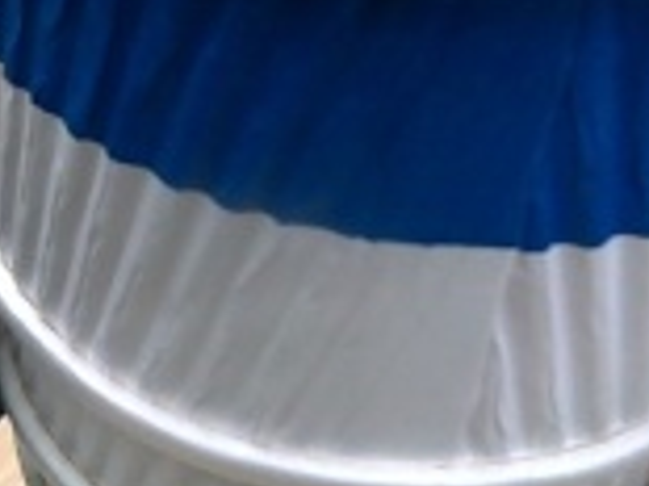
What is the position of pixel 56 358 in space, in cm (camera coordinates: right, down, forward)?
(-2.0, 0.8, 6.5)

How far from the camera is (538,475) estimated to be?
0.06m

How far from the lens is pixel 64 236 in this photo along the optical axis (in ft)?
0.20

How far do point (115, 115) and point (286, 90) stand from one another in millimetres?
12

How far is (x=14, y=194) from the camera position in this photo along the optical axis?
65 millimetres

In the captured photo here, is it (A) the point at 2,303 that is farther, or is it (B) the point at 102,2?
(A) the point at 2,303

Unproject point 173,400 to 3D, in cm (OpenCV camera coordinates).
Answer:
(-1.0, 1.1, 6.2)

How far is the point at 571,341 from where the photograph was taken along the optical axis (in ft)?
0.19

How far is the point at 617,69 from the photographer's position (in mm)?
48

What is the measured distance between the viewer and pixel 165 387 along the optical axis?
2.43 inches

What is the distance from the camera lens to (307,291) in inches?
2.15

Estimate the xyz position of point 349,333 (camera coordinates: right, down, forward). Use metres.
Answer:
(0.001, 0.005, 0.056)

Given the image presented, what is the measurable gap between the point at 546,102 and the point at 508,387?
0.02m

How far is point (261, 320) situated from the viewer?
0.06 meters

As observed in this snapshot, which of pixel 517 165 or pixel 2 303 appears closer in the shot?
pixel 517 165

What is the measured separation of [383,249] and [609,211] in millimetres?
13

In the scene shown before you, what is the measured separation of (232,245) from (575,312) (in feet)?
0.07

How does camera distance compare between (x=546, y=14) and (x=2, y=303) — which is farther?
(x=2, y=303)

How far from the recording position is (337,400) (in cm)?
5.8

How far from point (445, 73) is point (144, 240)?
0.072ft
